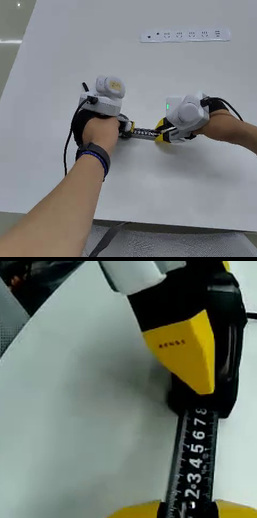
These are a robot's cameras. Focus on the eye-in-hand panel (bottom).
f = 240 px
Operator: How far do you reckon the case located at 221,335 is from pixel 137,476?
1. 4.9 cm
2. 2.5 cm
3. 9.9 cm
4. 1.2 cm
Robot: 3.
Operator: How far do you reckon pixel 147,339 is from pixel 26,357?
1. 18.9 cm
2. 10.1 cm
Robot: 1.
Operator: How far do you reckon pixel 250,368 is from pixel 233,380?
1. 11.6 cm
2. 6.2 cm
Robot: 2.
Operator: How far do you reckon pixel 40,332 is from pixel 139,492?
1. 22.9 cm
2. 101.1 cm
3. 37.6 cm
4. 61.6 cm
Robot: 1.
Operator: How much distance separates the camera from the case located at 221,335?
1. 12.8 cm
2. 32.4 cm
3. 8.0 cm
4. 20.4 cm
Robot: 1.
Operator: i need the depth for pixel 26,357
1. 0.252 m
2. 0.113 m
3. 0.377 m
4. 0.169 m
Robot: 1.
